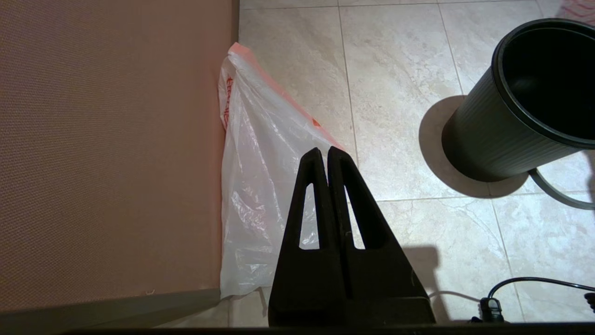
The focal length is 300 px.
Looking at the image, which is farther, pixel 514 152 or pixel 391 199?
pixel 391 199

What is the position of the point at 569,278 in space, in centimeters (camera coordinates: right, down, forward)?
(59.3, 23.4, 65.5)

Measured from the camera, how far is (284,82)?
80.7cm

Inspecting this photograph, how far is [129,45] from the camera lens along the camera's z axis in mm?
267

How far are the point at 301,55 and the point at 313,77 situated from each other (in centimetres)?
7.8

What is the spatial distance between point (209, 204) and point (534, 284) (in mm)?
701

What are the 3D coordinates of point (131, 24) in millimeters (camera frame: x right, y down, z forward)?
(-147, -130, 272)

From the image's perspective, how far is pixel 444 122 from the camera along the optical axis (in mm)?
784

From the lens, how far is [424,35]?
870 mm

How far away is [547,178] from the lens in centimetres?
72.7

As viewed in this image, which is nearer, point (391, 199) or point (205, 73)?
point (205, 73)

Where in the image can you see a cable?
[525, 278]

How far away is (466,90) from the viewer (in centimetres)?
81.5

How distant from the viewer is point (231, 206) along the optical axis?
0.496 m

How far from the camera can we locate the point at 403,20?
889mm

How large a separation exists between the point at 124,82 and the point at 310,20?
2.491 ft

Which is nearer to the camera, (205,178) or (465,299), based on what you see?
(205,178)

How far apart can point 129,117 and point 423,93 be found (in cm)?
74.7
